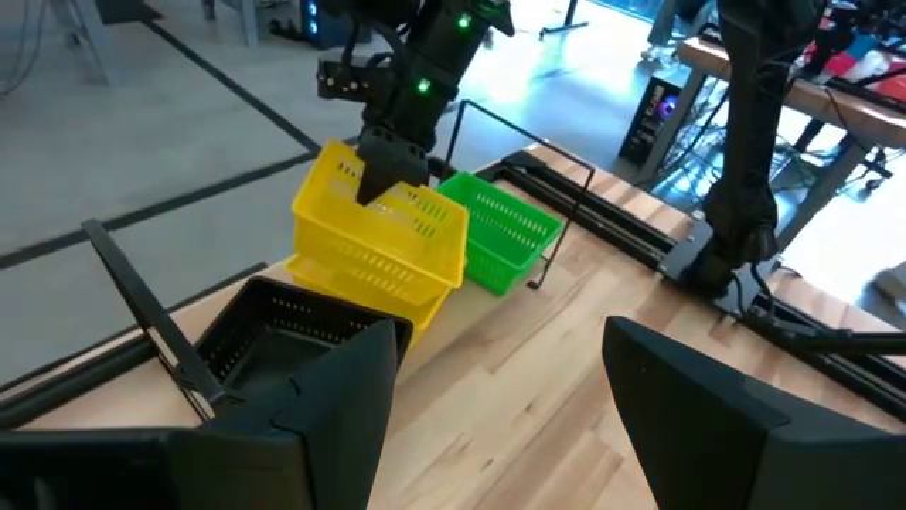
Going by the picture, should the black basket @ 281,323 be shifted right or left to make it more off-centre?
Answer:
left
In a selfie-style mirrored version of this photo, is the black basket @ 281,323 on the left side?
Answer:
no
